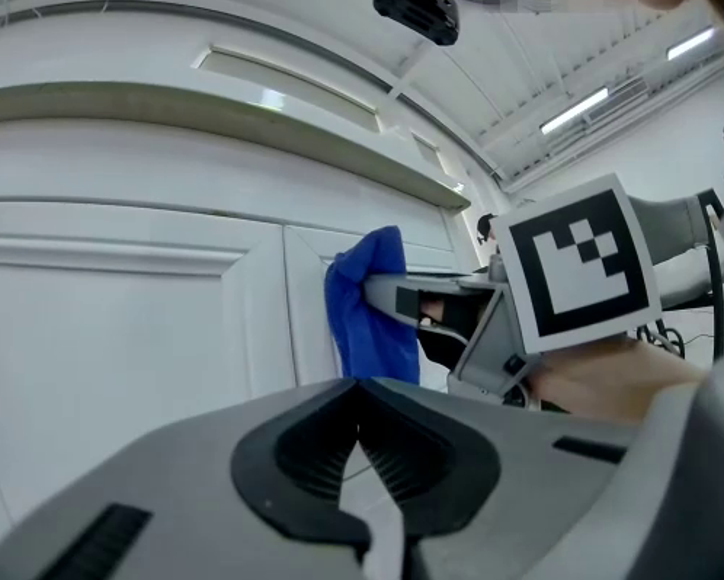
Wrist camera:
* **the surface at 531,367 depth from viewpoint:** 8.6cm
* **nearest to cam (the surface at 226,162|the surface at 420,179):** The surface at 226,162
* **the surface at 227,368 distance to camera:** 13.3cm
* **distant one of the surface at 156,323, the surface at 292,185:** The surface at 292,185
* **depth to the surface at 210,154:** 15.4cm
